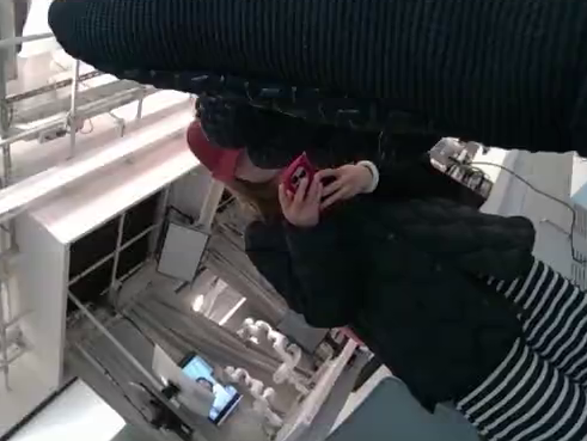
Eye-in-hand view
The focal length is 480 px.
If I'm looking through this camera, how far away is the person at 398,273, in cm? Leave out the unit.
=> 92.4
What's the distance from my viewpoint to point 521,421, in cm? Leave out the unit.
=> 84.6
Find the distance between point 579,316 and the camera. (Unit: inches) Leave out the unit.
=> 35.3
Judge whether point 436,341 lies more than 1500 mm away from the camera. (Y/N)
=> N
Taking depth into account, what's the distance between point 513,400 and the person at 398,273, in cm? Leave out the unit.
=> 29.0
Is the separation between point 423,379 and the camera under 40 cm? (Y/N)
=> N
